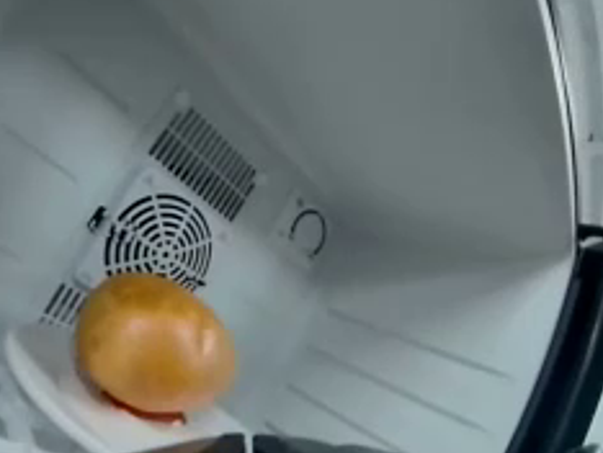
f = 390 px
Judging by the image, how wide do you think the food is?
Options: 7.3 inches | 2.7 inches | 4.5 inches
2.7 inches
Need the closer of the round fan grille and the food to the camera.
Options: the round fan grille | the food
the food
